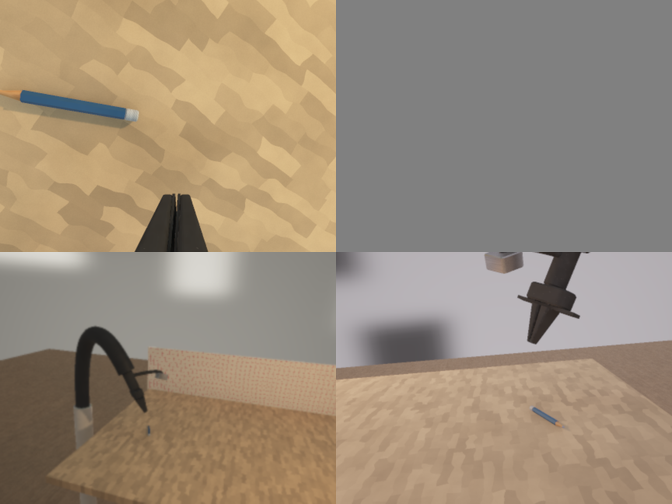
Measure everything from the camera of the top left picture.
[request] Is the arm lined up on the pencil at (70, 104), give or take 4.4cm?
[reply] no
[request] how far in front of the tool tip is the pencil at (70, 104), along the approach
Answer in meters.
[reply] The along-axis distance from the fingertips to the pencil at (70, 104) works out to 0.099m.
